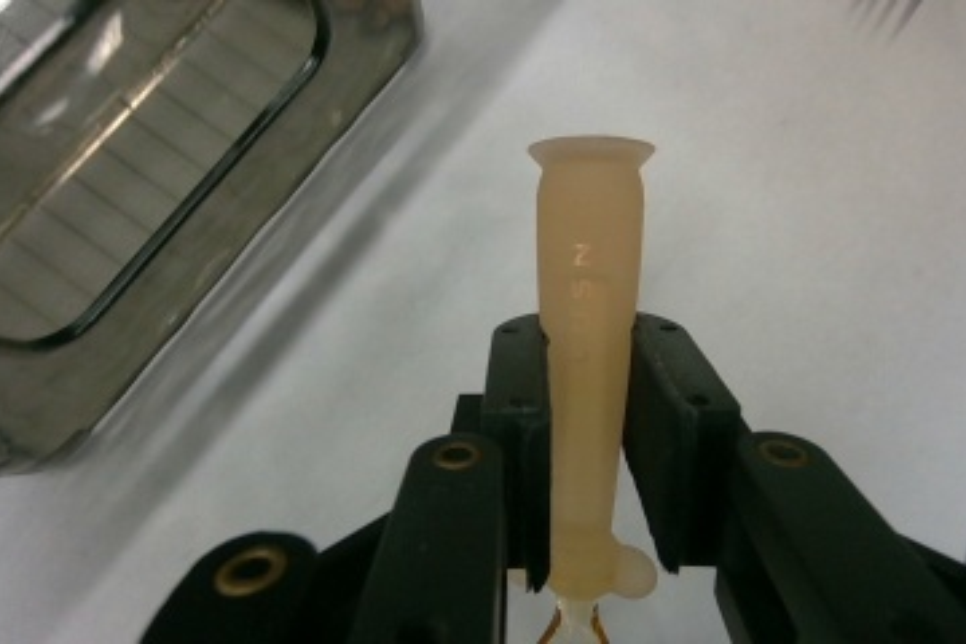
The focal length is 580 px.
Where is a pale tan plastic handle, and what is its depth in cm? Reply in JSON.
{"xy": [588, 194], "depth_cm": 8.1}
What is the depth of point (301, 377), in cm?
14.4
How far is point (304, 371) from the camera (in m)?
0.144
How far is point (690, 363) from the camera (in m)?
0.079
